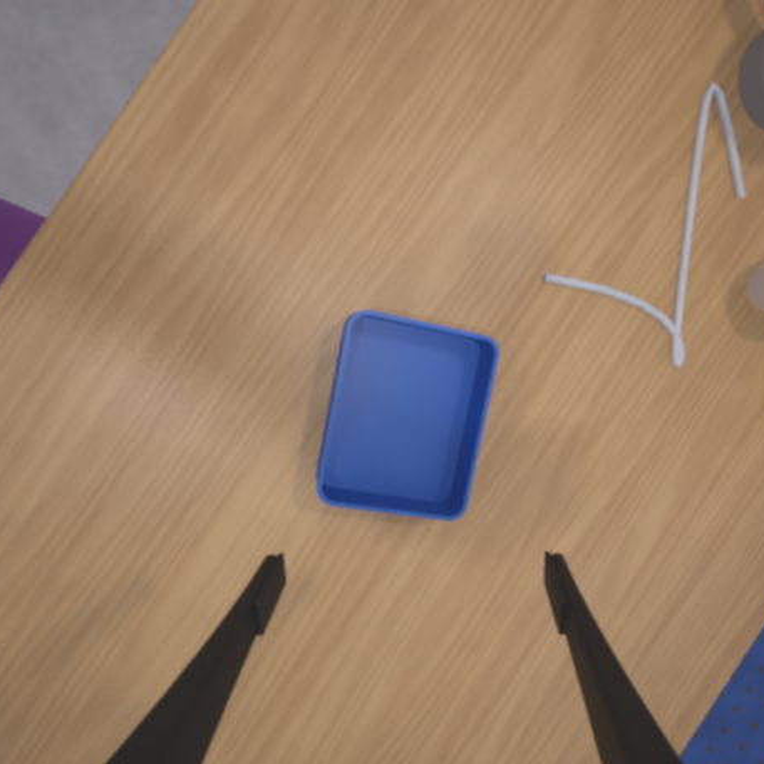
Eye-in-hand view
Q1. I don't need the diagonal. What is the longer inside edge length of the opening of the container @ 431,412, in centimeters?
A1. about 10.1 cm

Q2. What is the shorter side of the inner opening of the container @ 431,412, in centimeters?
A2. about 8.0 cm

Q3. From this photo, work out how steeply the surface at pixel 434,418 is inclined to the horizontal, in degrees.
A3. about 0 degrees

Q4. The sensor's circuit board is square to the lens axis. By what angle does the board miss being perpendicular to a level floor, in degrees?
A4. about 81 degrees

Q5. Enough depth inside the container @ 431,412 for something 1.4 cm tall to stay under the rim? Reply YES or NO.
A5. YES

